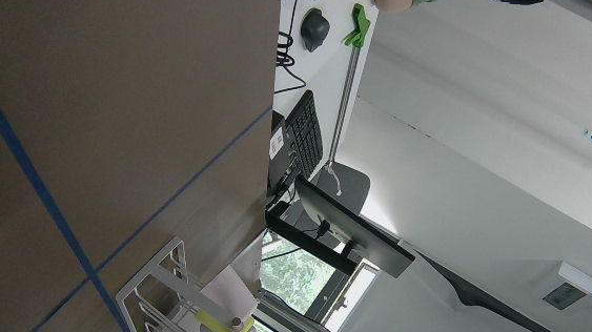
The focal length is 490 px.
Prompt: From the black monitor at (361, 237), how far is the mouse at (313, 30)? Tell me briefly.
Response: roughly 46.9 cm

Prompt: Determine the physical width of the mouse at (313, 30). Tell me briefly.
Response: 5.8 cm or so.

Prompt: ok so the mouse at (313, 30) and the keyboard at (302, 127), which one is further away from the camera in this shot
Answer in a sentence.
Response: The keyboard is more distant.

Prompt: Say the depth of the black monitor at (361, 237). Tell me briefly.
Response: Around 115.9 cm.

